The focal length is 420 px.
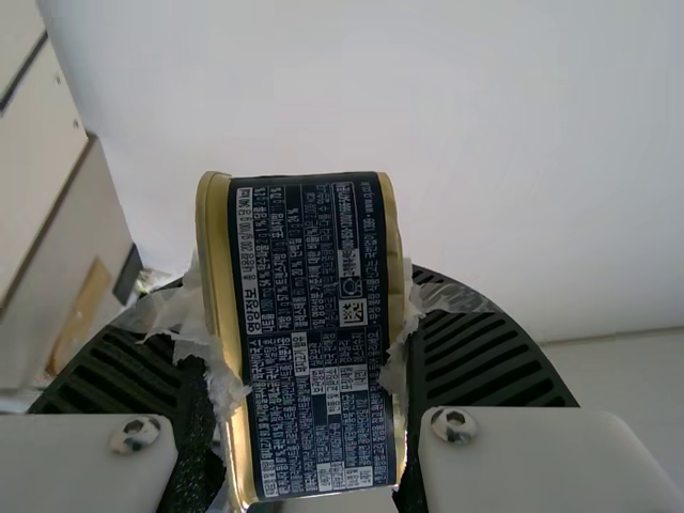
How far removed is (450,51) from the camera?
58.6cm

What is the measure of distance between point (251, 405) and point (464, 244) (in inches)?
37.17

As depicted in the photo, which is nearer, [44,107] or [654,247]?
[44,107]

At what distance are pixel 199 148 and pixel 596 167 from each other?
78.8cm

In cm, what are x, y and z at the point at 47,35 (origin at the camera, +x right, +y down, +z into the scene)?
(-45.6, -33.1, 63.9)

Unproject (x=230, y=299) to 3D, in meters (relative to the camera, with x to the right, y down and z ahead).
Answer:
(-0.026, 0.012, 0.097)

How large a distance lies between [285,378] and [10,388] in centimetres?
112.9

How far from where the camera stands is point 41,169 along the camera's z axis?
2.454ft

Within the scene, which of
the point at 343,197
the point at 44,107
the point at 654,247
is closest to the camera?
the point at 343,197

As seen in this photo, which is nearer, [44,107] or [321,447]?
[321,447]

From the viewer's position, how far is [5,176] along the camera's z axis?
0.650m

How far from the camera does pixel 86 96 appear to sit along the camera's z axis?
79.7 cm

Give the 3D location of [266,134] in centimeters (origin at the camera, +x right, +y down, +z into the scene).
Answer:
(-14.4, -22.1, 79.5)

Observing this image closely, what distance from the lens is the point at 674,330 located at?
1302 millimetres

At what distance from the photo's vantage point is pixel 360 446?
105mm

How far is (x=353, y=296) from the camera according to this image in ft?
0.327

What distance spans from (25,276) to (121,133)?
1.136 feet

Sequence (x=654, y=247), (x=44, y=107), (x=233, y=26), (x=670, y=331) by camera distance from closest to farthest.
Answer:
(x=233, y=26), (x=44, y=107), (x=654, y=247), (x=670, y=331)

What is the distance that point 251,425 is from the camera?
102 mm

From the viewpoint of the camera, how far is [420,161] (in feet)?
2.570

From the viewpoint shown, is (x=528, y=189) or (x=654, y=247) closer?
(x=528, y=189)

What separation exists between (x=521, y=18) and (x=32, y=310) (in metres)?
1.081

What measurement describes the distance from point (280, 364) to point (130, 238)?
1.612 m
